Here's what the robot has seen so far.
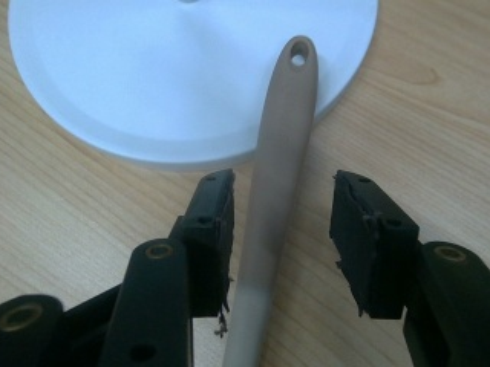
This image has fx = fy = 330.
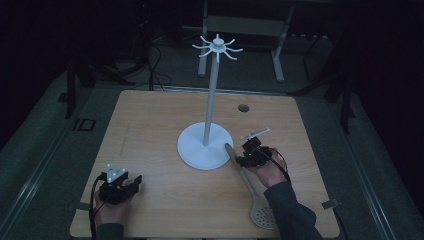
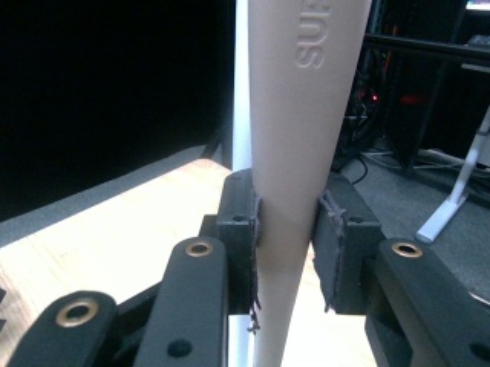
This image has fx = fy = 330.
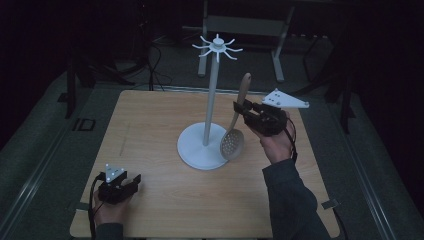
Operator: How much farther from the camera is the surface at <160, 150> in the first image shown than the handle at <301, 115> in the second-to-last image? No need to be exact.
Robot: 10 centimetres
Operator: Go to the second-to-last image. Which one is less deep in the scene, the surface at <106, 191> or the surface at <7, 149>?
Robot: the surface at <7, 149>
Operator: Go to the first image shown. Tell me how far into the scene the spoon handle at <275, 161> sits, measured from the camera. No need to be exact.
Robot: approx. 15 centimetres
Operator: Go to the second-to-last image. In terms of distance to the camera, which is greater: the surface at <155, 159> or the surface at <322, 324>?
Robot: the surface at <155, 159>
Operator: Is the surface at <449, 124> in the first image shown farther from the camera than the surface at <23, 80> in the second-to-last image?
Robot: no
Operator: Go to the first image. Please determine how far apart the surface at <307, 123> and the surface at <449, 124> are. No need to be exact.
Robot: approx. 8 centimetres
